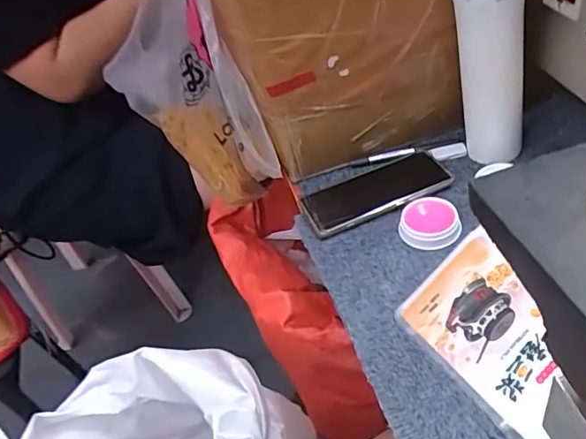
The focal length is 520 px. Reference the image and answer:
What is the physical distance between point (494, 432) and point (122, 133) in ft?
2.606

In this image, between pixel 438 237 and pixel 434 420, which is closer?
pixel 434 420

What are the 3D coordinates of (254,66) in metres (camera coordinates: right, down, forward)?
(-0.034, -0.150, 0.541)

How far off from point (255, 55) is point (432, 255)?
0.848 ft

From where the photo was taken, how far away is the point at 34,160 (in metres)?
1.029

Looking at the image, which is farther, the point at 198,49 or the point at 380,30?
the point at 198,49

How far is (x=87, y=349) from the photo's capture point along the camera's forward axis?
144.9 centimetres

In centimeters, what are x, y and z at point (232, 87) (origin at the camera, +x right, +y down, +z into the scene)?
(-6.0, -14.1, 59.2)

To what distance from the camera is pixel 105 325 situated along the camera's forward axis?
1.480m

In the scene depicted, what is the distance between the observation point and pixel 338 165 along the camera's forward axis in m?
0.612

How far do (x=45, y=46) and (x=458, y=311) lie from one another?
0.746 m

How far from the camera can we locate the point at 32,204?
108.3cm

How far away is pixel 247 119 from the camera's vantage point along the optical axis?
60.7 cm

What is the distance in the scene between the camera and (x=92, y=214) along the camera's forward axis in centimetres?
109.4

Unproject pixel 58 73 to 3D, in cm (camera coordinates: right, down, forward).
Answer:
(-34.6, -22.0, 89.2)

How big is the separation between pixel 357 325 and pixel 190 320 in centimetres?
108.0

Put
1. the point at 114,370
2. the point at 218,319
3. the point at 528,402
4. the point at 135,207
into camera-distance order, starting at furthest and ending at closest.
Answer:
the point at 218,319
the point at 135,207
the point at 114,370
the point at 528,402

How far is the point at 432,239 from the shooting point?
48.8 cm

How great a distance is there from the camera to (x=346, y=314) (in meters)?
0.454

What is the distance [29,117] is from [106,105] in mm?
147

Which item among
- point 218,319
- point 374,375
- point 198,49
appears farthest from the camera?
point 218,319

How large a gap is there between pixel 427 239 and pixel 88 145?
700mm

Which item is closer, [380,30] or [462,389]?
[462,389]
